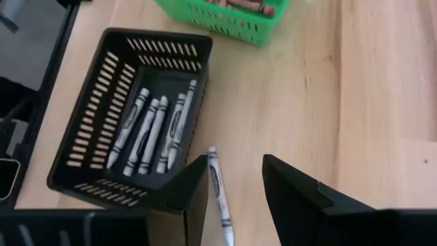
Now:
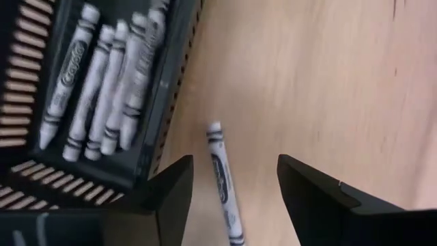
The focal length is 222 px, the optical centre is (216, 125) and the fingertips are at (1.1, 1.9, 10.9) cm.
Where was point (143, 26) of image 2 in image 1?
[182, 98]
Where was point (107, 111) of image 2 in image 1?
[154, 144]
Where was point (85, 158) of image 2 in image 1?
[138, 173]
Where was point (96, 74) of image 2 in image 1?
[147, 123]
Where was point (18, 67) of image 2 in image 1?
[110, 117]
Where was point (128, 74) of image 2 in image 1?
[172, 123]
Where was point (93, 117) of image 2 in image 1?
[145, 148]
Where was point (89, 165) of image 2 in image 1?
[141, 179]
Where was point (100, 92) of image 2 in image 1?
[149, 133]
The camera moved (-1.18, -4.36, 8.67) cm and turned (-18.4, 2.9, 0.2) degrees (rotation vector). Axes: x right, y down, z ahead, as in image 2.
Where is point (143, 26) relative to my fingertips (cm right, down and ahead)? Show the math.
Same point in image 1: (182, 98)
Lens distortion: small, but the shift is too small to rely on once the turn is undone
Depth by eye ≈ 12.2 cm
Right of the camera = (x − centre x) × depth / focal length = (143 − 216) × 12.2 / 222 = -4.0 cm
Down from the camera = (y − centre y) × depth / focal length = (26 − 125) × 12.2 / 222 = -5.4 cm
Offset = (right, down, depth) − fingertips = (-4.0, -5.4, 12.2) − (1.1, 1.9, 10.9) = (-5.1, -7.3, 1.3) cm
Is that point where the fingertips would close? no
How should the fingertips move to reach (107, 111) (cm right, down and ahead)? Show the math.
Same point in image 1: (154, 144)
Lens distortion: small
Without the rotation = (154, 144) rotated by (18.4, -2.9, -0.2) degrees = (140, 72)
Shift in y = 72 − 111 = -39 px
Pixels from centre = 72 − 125 = -53 px
Depth = (focal length × move down − pixels from centre × move ahead) / shift = (222 × (-4.36) − (-53) × 8.67) / (-39) = (-967.92 − (-459.51)) / (-39) = -508.41 / (-39) = 13.0 cm
Right of the camera = (x − centre x) × depth / focal length = (107 − 216) × 13.0 / 222 = -6.4 cm
Down from the camera = (y − centre y) × depth / focal length = (111 − 125) × 13.0 / 222 = -0.8 cm
Offset = (right, down, depth) − fingertips = (-6.4, -0.8, 13.0) − (1.1, 1.9, 10.9) = (-7.5, -2.7, 2.1) cm
Is that point where the fingertips would close? no
